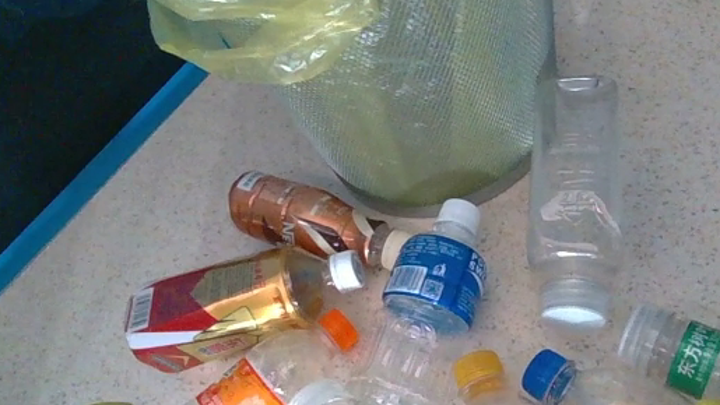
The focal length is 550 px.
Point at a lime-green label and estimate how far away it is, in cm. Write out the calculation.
Location: (691, 367)
Endpoints: (682, 391), (707, 327)
Size in the image = √((707 - 682)² + (391 - 327)²) = 69 px
Physical size ≈ 3.7 cm
Depth = focal length · physical size / size in the image = 550 · 3.7 / 69 = 29.5 cm
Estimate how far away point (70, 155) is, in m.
0.68
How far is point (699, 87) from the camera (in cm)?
43.7
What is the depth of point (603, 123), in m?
0.35
